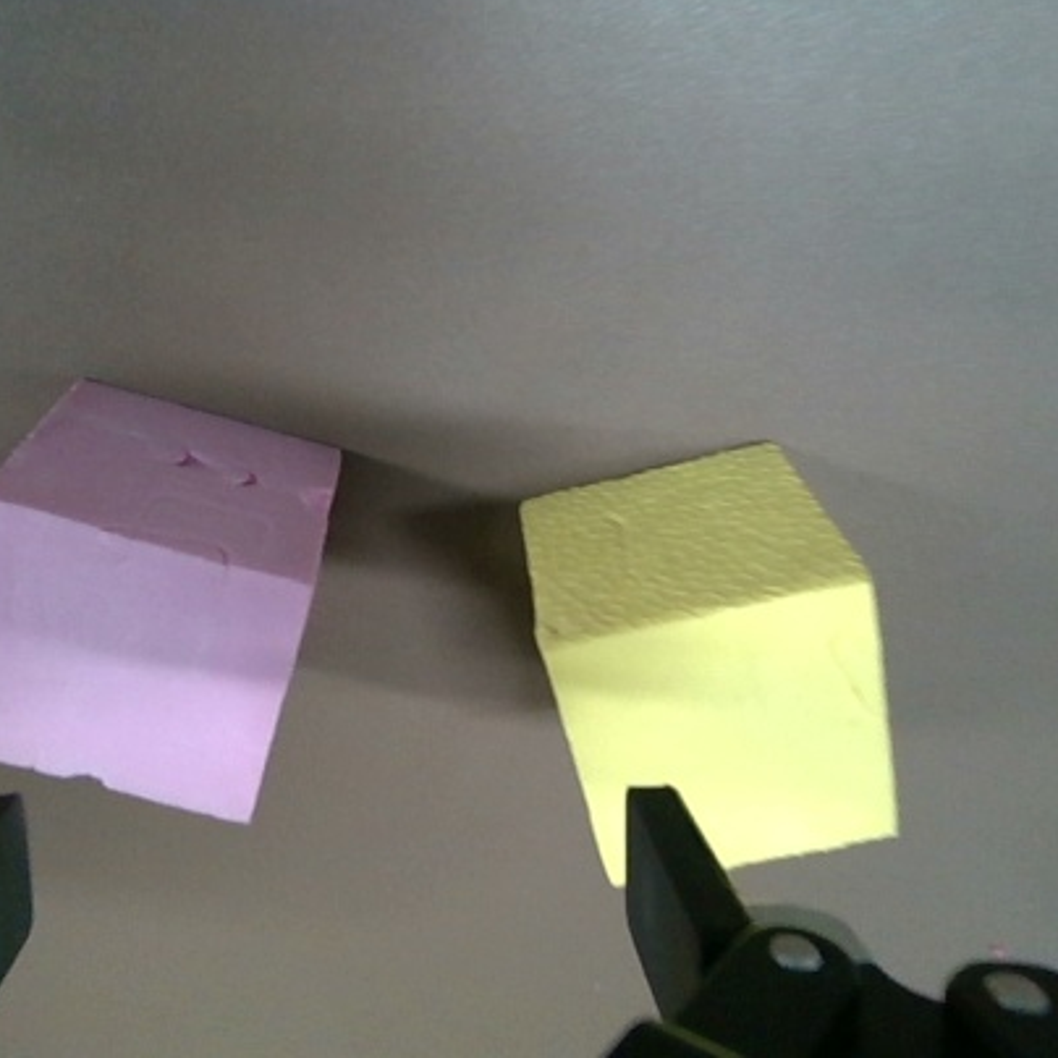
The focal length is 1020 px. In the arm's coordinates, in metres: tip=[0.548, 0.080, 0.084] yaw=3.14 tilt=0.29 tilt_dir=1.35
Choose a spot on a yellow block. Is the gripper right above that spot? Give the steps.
Yellow block: pixel (703, 666)
Going straight down, the gripper lands at: (370, 543)
Error right in the picture ≈ 0.066 m
Error up in the picture ≈ 0.006 m, after correcting for the viewing angle (in raw pixels, the point is below the landing spot)
Picture right, in the arm's axes = (cos(yaw), sin(yaw)) = (cos(3.14), sin(3.14)) = (-1.000, 0.002)
Picture up, in the arm's axes = (-sin(yaw), cos(yaw)) = (-0.002, -1.000)
Move = error right × picture right + error up × picture up = 0.066 × (-1.000, 0.002) + 0.006 × (-0.002, -1.000) = (-0.066, -0.006) m
Goal = tip + move = (0.548, 0.080) + (-0.066, -0.006) = (0.482, 0.074) m
Length of the move = √((-0.066)² + (-0.006)²) = 0.066 m
Lined up (within 0.02 m)? 0.066 ≥ 0.02, so no
